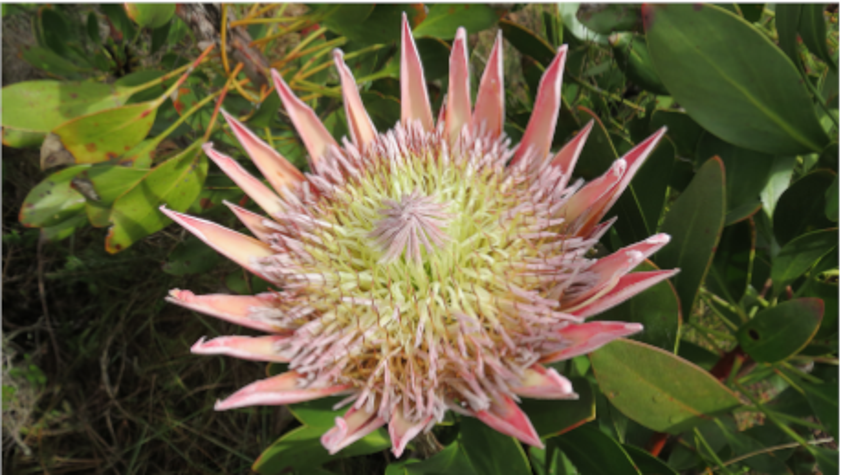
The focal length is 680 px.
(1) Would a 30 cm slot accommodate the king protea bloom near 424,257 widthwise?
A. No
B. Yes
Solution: B
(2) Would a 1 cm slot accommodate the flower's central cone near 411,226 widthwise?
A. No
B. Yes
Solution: A
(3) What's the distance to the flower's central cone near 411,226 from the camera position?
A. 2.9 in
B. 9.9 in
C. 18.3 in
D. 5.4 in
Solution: B
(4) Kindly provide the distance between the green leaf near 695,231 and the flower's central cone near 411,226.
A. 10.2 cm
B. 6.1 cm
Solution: A
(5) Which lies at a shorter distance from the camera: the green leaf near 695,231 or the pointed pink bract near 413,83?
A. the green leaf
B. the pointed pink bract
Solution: A
